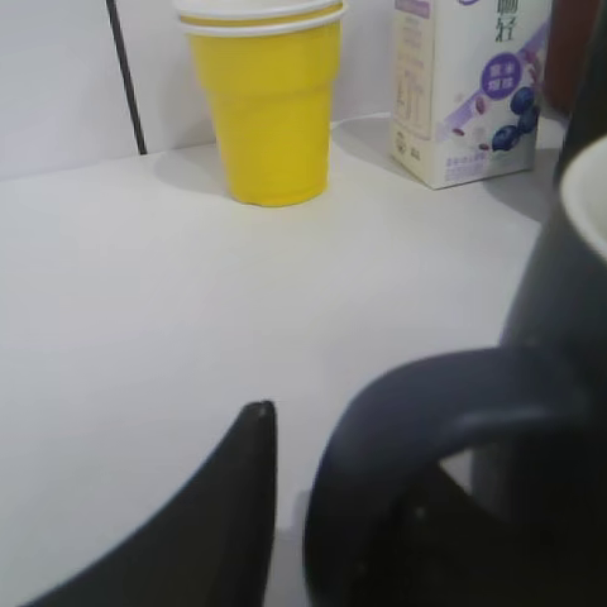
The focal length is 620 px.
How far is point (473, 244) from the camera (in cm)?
24.7
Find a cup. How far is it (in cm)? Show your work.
Pixel: (267, 76)
Opposite edges: (265, 25), (285, 205)
Size in pixels = √((285 − 265)² + (205 − 25)²) = 181 px
Actual size ≈ 7.9 cm
Distance from the camera = focal length × actual size ÷ size in pixels = 620 × 7.9 ÷ 181 = 27.1 cm
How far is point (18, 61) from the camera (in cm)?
30.9
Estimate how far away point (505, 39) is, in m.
0.26
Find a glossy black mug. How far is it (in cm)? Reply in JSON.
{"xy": [582, 416], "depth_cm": 7.6}
